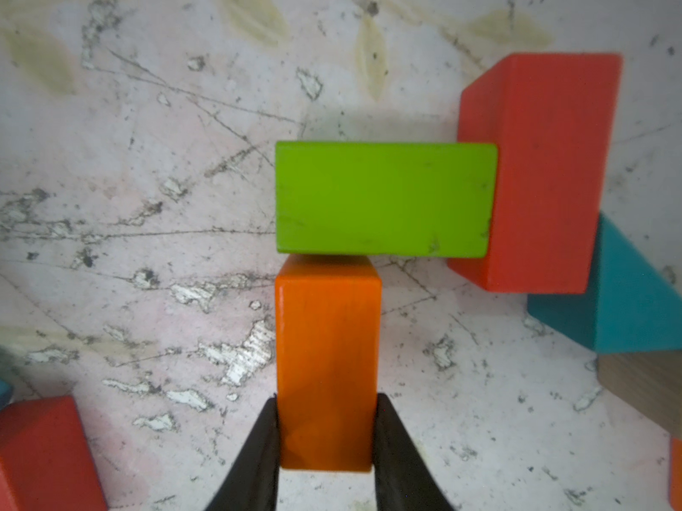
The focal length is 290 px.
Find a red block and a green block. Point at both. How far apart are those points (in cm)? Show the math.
Red block: at (544, 168), depth ≈ 7.7 cm
Green block: at (382, 198), depth ≈ 8.0 cm
Difference in the image plane ≈ 4.3 cm
Depth difference = 8.0 - 7.7 = 0.3 cm
Distance = √(difference in the image plane² + depth difference²) = √(4.3² + 0.3²) = 4.3 cm
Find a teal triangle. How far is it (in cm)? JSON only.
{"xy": [634, 301], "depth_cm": 8.2}
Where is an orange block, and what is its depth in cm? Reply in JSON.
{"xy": [328, 336], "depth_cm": 8.2}
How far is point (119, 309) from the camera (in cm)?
11.9
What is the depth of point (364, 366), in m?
0.08
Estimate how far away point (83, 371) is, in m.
0.12
